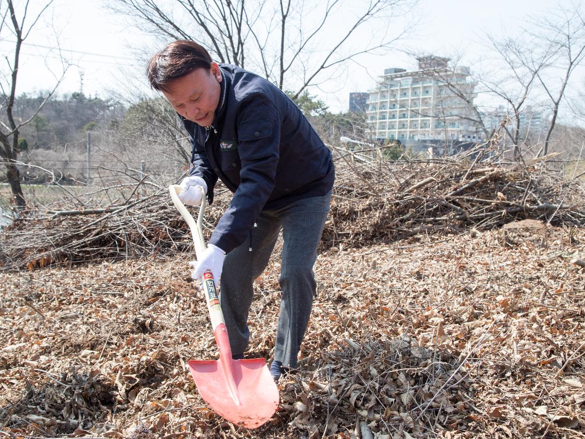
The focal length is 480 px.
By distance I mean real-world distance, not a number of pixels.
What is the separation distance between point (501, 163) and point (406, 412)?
16.3ft

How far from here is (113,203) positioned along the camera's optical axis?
21.8ft

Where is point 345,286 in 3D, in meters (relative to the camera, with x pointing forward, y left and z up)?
(4.18, -0.46, -0.59)

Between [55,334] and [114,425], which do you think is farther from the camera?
[55,334]

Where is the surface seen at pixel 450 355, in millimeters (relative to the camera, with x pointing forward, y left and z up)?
(2639, -871, -750)

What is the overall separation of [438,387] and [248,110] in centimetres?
163

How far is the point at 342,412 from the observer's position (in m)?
2.28

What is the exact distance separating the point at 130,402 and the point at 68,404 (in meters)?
0.31

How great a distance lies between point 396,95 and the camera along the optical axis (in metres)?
13.3

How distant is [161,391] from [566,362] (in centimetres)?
217

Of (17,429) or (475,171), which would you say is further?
(475,171)

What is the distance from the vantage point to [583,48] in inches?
521

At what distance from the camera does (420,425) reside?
217cm

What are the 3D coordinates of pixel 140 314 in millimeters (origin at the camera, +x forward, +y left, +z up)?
(3742, 1206, -749)

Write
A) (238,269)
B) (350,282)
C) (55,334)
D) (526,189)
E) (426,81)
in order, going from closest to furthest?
1. (238,269)
2. (55,334)
3. (350,282)
4. (526,189)
5. (426,81)

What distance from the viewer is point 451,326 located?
313cm

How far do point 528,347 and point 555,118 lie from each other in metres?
13.3

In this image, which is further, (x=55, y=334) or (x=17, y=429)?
(x=55, y=334)

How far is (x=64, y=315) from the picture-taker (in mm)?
3844

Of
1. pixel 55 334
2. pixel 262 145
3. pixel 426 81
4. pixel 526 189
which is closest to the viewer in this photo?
pixel 262 145

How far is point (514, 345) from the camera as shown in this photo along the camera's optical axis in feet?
8.71

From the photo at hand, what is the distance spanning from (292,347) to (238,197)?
854 millimetres

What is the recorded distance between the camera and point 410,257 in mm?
5159
